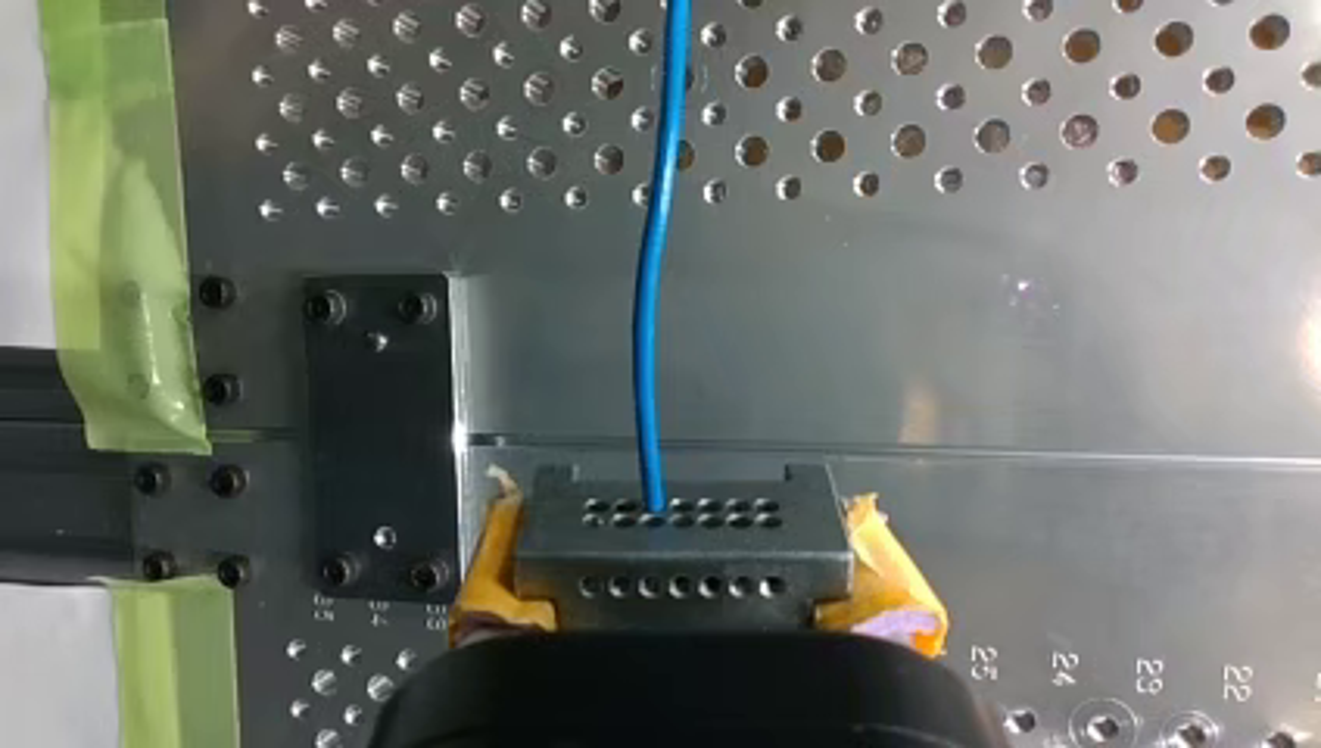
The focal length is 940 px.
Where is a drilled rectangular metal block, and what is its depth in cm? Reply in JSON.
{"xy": [727, 562], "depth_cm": 11.0}
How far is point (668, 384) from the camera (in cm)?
26.3
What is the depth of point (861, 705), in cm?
7.9
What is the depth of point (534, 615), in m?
0.111
